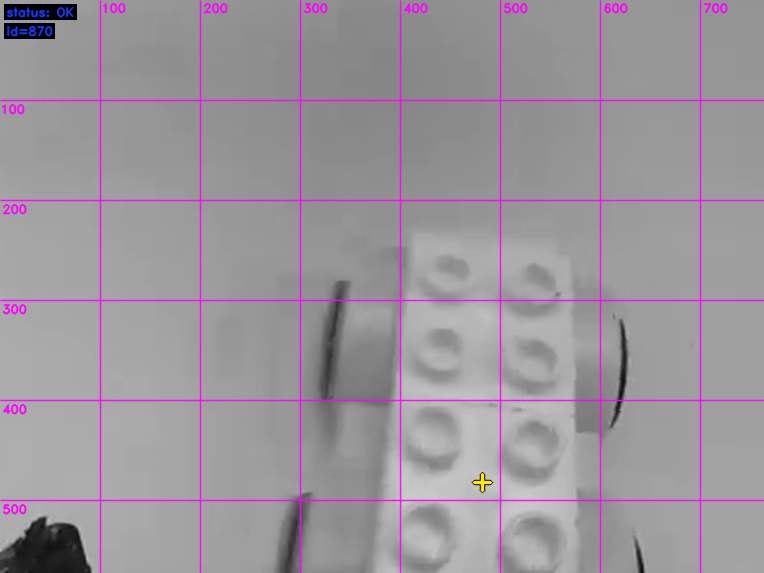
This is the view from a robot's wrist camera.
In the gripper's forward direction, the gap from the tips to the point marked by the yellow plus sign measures 0.02 meters.
